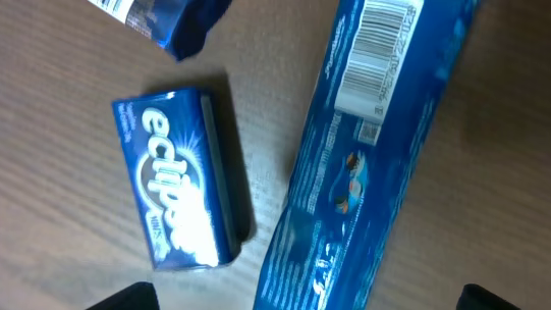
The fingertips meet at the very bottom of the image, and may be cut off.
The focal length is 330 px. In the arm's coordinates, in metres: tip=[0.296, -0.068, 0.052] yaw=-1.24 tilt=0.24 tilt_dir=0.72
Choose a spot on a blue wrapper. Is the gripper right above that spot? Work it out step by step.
Blue wrapper: pixel (175, 21)
Where the gripper would land: (307, 263)
Gap right in the image ≈ -0.053 m
Gap up in the image ≈ 0.086 m
Image right, in the arm's axes = (cos(yaw), sin(yaw)) = (cos(-1.24), sin(-1.24)) = (0.325, -0.946)
Image up, in the arm's axes = (-sin(yaw), cos(yaw)) = (0.946, 0.325)
Move = gap right · image right + gap up · image up = -0.053 · (0.325, -0.946) + 0.086 · (0.946, 0.325) = (0.064, 0.078) m
Goal = tip + move = (0.296, -0.068) + (0.064, 0.078) = (0.360, 0.010) m
Length of the move = √(0.064² + 0.078²) = 0.101 m
Lined up (within 0.02 m)? 0.101 ≥ 0.02, so no
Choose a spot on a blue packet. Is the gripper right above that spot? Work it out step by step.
Blue packet: pixel (397, 37)
Where the gripper would land: (307, 263)
Gap right in the image ≈ 0.026 m
Gap up in the image ≈ 0.073 m
Image right, in the arm's axes = (cos(yaw), sin(yaw)) = (cos(-1.24), sin(-1.24)) = (0.325, -0.946)
Image up, in the arm's axes = (-sin(yaw), cos(yaw)) = (0.946, 0.325)
Move = gap right · image right + gap up · image up = 0.026 · (0.325, -0.946) + 0.073 · (0.946, 0.325) = (0.078, -0.001) m
Goal = tip + move = (0.296, -0.068) + (0.078, -0.001) = (0.374, -0.069) m
Length of the move = √(0.078² + (-0.001)²) = 0.078 m
Lined up (within 0.02 m)? 0.078 ≥ 0.02, so no
